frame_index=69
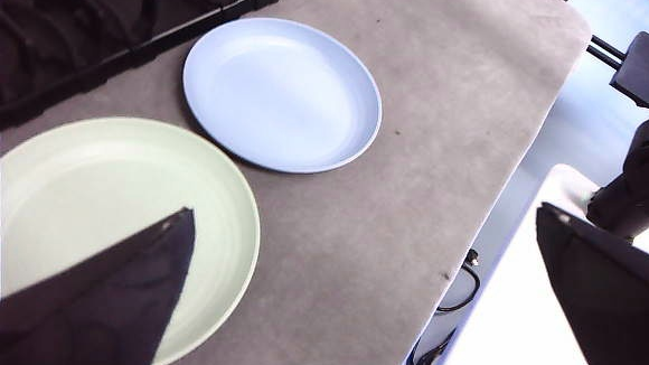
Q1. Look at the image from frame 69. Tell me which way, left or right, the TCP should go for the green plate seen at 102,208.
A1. left

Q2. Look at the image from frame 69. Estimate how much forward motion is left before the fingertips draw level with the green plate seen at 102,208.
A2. 229 millimetres

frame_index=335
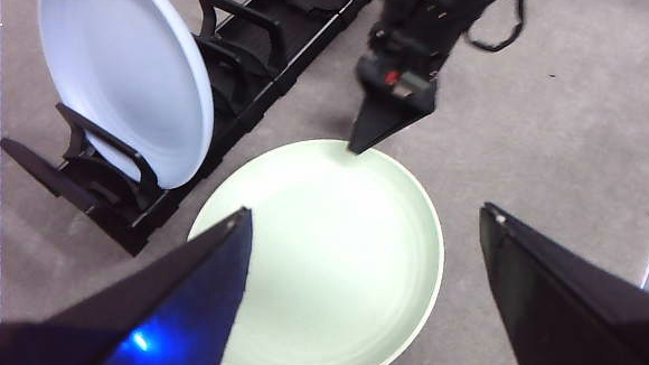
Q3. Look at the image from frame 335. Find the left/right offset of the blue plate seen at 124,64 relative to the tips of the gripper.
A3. left: 205 millimetres

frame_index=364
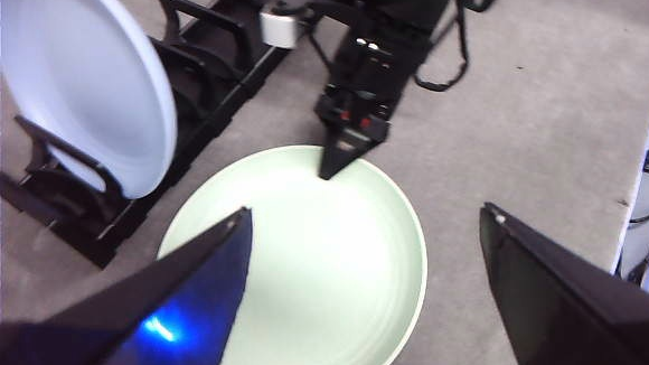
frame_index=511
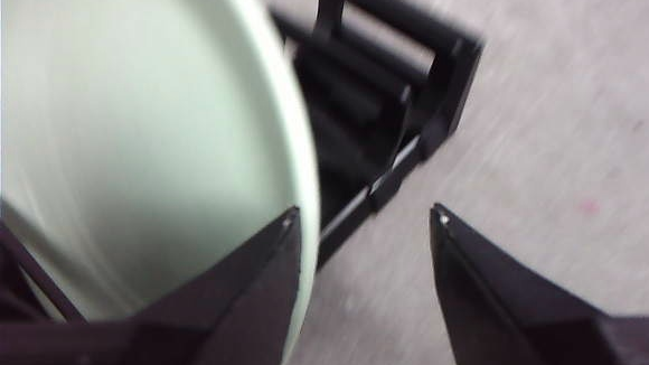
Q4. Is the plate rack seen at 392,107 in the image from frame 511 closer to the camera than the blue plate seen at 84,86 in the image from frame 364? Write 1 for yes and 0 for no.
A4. 1

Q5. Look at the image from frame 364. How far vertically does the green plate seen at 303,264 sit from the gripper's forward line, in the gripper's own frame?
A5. down: 178 millimetres

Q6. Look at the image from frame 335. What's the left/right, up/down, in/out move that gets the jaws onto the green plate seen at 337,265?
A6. left: 23 millimetres, down: 180 millimetres and forward: 224 millimetres

